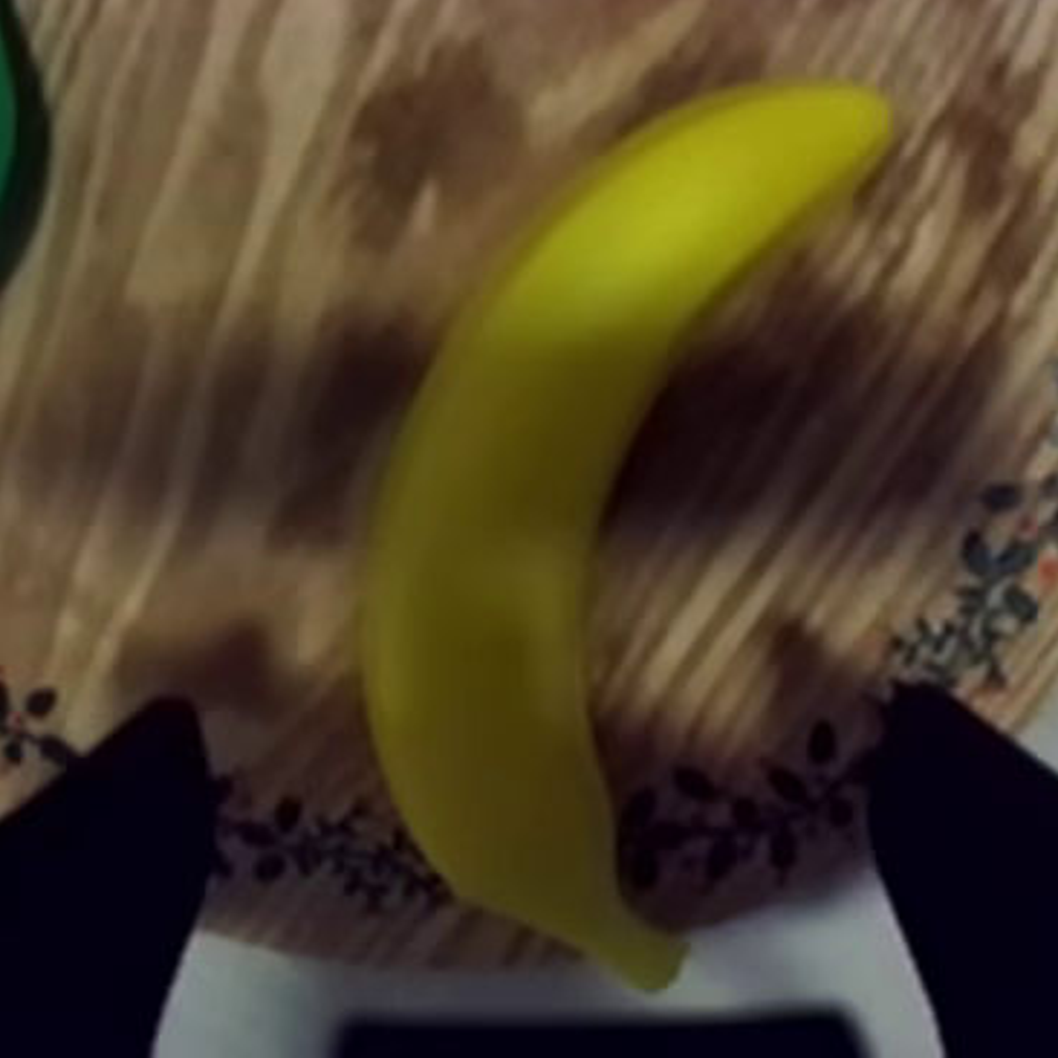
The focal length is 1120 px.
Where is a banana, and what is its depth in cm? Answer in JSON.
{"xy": [700, 192], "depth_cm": 17.1}
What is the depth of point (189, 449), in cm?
21.3
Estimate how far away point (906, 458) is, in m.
0.198
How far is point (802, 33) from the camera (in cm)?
19.4
